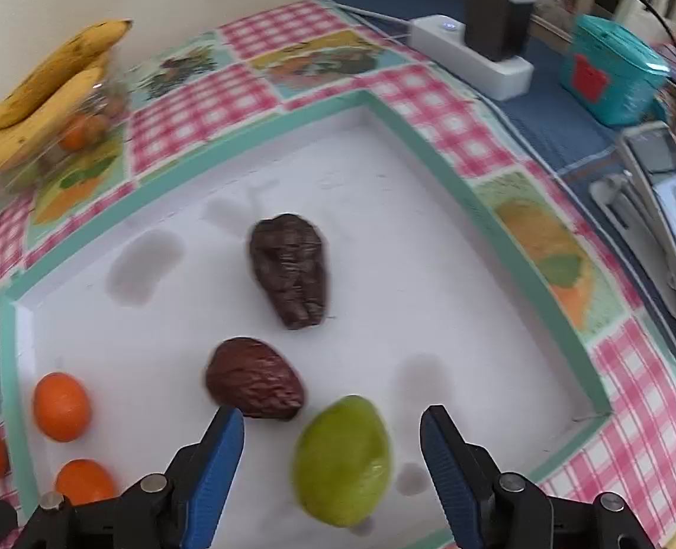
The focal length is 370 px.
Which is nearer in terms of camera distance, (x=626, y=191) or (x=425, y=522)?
(x=425, y=522)

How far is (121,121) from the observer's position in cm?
29.4

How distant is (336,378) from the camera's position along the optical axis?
16.3cm

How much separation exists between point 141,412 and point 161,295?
0.07 metres

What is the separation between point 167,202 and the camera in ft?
0.70

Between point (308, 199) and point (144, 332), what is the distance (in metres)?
0.12

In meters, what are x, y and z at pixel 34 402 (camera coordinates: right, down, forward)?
(-0.167, 0.064, 0.138)

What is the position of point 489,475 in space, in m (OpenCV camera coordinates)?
(0.036, 0.046, 0.070)

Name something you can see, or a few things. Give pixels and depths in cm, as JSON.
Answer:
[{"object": "tray", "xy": [449, 173], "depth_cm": 18.3}, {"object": "green fruit", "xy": [343, 459], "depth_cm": 11.7}]

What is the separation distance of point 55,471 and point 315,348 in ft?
0.59

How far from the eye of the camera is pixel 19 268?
219 mm

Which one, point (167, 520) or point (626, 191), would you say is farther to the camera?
point (626, 191)

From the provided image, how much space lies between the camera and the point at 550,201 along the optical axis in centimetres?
20.5

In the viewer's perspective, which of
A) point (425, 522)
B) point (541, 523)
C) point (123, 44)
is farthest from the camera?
point (123, 44)

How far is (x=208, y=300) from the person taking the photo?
0.19 meters

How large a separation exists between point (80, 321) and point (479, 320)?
0.780 feet

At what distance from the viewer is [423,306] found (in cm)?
17.6

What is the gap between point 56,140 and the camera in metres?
0.25
